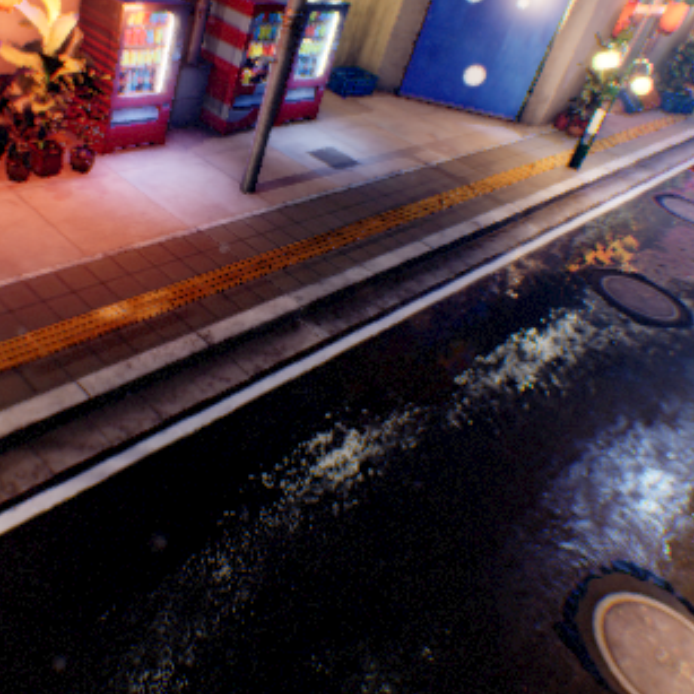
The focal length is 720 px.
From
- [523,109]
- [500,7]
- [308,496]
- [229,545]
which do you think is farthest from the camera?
[523,109]

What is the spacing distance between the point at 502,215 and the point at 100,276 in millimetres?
6758

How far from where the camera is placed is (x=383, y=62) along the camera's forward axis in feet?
48.5

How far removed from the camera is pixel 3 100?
689 centimetres

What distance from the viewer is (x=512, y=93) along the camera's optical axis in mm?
15399

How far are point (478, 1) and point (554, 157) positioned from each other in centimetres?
343

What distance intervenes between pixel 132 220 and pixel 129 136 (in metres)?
1.86

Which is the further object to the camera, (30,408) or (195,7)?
(195,7)

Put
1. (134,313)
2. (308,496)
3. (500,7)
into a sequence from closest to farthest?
(308,496)
(134,313)
(500,7)

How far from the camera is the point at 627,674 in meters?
5.93

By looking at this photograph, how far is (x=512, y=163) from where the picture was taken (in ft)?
45.1

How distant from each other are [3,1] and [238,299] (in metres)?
4.12

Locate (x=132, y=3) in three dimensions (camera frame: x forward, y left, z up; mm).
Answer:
(8010, 2587, 4178)

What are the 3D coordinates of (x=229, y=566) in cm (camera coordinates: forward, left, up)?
(536, 87, -153)

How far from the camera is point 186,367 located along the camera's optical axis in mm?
6724

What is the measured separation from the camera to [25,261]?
6.87m

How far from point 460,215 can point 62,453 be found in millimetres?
7336

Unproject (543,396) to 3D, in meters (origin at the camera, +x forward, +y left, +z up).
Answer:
(8.38, -2.01, -0.46)

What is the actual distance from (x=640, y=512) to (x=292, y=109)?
7.85 metres

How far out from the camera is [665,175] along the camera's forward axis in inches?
657

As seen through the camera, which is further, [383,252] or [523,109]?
[523,109]

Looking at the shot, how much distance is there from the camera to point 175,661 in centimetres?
471
